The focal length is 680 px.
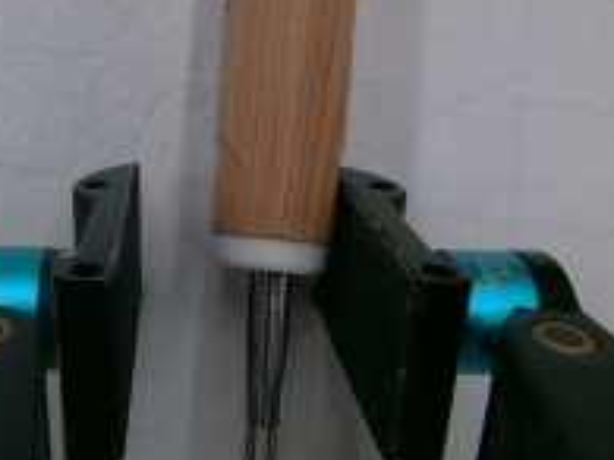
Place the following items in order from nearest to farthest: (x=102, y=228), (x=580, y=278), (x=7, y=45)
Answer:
1. (x=102, y=228)
2. (x=7, y=45)
3. (x=580, y=278)

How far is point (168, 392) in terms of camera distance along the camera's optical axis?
0.355 ft

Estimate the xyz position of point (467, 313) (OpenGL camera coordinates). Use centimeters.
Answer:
(1.5, -0.8, -7.3)

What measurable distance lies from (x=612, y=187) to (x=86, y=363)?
9.3 centimetres

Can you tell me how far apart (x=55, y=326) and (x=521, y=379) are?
47 mm

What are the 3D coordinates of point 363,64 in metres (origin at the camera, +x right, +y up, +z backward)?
(0.009, 0.027, -0.115)

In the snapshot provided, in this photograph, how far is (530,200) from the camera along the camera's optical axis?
0.121 metres

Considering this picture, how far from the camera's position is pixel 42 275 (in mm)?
73

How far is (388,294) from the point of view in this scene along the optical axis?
0.252 feet

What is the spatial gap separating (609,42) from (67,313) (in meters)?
0.101

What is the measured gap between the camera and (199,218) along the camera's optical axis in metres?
0.109

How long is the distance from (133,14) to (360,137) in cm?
4.2

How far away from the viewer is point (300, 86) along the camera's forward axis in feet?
0.271

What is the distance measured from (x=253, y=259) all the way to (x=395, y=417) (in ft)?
0.076

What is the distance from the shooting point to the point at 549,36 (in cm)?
12.2

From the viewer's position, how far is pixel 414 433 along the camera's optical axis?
0.078 metres

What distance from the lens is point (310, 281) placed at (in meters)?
0.113

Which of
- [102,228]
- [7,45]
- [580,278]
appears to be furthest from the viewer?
[580,278]

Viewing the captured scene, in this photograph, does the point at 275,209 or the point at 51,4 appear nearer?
the point at 275,209

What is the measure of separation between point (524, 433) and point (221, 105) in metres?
0.048

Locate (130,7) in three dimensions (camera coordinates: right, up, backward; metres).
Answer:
(-0.029, 0.036, -0.107)

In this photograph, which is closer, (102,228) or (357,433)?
(102,228)

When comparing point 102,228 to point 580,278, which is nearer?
point 102,228
